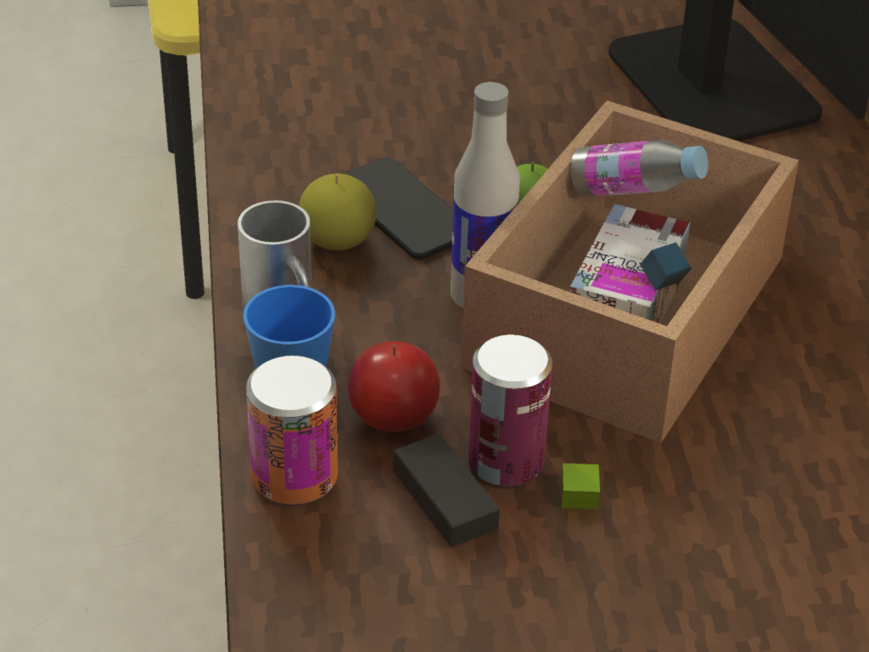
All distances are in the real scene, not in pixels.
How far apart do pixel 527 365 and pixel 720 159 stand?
14.97 inches

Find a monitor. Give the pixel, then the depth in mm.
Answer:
[745,70], 2117 mm

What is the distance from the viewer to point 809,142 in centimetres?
203.1

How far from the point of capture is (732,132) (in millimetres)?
2025

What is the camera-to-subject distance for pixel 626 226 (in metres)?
1.80

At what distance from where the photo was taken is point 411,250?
73.32 inches

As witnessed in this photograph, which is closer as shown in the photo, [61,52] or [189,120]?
[189,120]

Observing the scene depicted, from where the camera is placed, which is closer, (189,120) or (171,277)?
(189,120)

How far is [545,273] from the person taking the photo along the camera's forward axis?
1832 millimetres

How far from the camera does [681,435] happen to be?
5.521ft

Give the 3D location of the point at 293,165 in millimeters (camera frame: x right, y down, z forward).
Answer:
(-147, -168, 1979)

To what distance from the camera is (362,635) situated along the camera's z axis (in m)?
1.50

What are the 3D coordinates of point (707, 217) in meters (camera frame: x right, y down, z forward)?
(0.270, -0.107, 1.875)

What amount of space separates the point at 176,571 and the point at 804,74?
1009 mm

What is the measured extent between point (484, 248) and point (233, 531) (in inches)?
13.26

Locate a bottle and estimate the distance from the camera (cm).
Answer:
(635, 167), 174.9 cm

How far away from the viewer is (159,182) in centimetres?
308.0

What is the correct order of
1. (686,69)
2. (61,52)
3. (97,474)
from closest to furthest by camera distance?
1. (686,69)
2. (97,474)
3. (61,52)

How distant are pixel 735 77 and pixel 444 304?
50.6 cm
